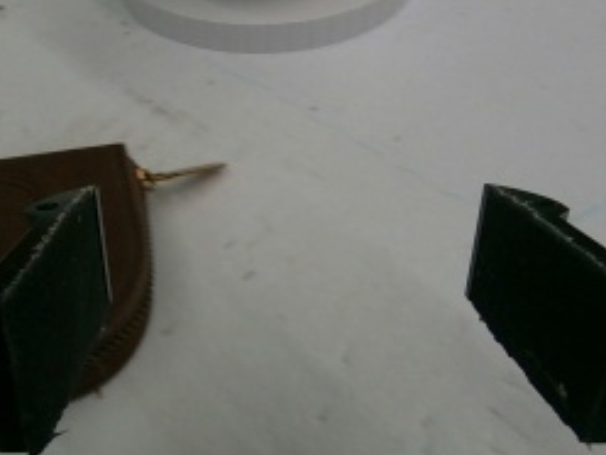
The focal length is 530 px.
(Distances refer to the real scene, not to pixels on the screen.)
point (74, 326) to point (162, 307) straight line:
7.9cm
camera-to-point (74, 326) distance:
8.9cm
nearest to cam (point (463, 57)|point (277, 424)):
point (277, 424)
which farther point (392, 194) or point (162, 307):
point (392, 194)
